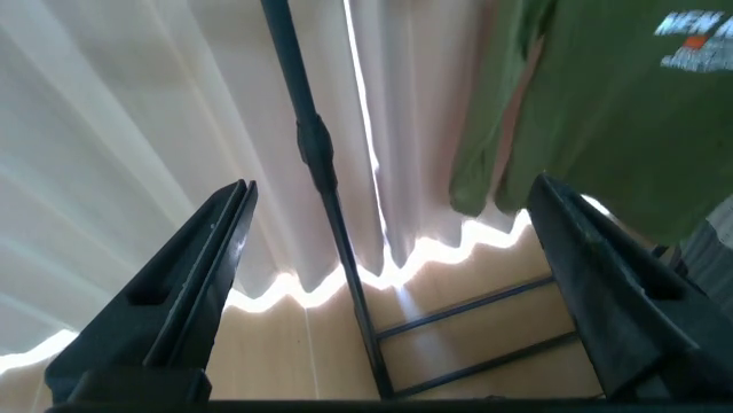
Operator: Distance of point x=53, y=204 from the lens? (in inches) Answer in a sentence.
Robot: It's roughly 28.6 in from the lens.
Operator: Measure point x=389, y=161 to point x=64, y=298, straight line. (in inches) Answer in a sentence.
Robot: That's roughly 37.5 in.
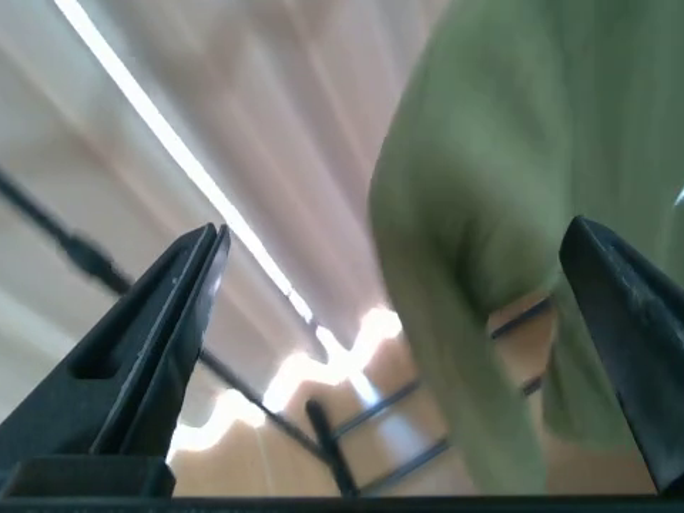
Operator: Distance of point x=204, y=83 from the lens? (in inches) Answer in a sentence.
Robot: It's roughly 29.3 in from the lens.
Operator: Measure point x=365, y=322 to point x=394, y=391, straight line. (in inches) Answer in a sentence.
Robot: That's roughly 7.9 in.
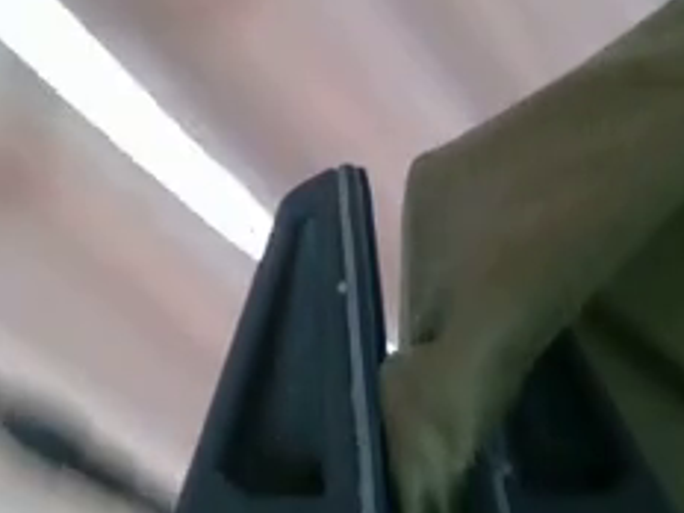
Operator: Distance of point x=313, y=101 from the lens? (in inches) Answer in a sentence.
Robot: It's roughly 31.7 in from the lens.
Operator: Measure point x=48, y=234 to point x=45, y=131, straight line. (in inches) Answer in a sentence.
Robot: That's roughly 4.2 in.
